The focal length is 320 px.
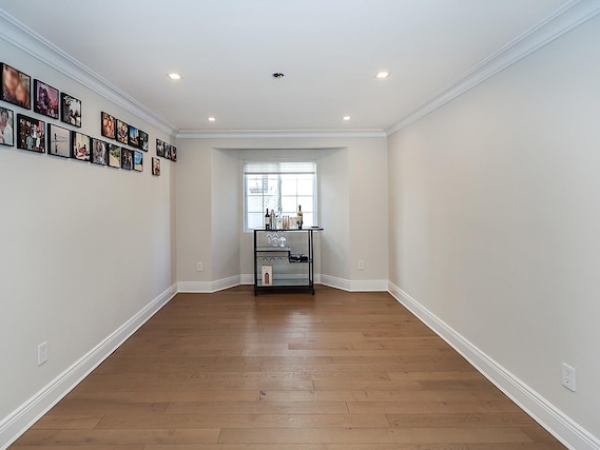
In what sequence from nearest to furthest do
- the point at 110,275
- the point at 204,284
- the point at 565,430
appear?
the point at 565,430
the point at 110,275
the point at 204,284

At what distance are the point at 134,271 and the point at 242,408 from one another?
2008 millimetres

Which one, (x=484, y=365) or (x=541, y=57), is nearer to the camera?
(x=541, y=57)

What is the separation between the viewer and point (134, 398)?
7.19 feet

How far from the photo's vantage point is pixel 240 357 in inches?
109

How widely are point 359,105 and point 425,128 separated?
29.9 inches

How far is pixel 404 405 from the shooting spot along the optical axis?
211 cm

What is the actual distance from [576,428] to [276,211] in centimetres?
432

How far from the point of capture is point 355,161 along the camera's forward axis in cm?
473

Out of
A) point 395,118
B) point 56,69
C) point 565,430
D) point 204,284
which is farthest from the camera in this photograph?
point 204,284

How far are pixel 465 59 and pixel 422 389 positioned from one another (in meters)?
2.40

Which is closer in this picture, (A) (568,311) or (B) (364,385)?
(A) (568,311)

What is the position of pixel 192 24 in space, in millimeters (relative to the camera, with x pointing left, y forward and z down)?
(638, 1917, -1188)

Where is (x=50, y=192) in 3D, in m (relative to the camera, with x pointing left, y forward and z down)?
(1.66, 2.16, -0.22)

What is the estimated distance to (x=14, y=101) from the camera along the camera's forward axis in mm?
1856

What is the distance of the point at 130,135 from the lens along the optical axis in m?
3.30

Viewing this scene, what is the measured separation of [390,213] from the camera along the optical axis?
4.64 m

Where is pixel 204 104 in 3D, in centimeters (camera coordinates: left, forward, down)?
(101, 341, -127)

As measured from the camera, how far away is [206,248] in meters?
4.73

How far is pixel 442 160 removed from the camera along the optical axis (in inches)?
124

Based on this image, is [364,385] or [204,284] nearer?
[364,385]

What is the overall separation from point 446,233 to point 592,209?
1464mm

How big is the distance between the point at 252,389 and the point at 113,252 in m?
1.78
